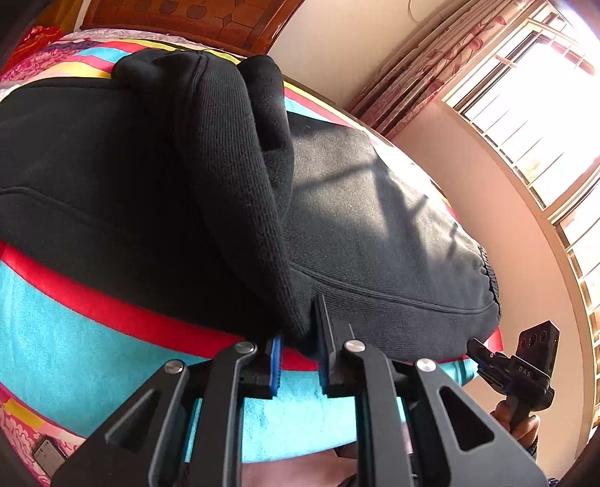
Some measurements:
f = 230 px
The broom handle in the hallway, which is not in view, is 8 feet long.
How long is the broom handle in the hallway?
8 feet
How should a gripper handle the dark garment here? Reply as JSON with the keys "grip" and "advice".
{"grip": "pinch a fold of the fabric", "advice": "Lift slowly and keep the cloth clear of the gripper's joints so it doesn't snag."}
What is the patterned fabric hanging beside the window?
It is a curtain.
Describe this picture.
A black two-fingered gripper reaches toward a dark garment lying on a colourful striped bed cover, with a barred window and curtain on the right and another handheld device near the right edge.
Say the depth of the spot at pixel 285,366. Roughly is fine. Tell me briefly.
Somewhere near 11 centimeters.
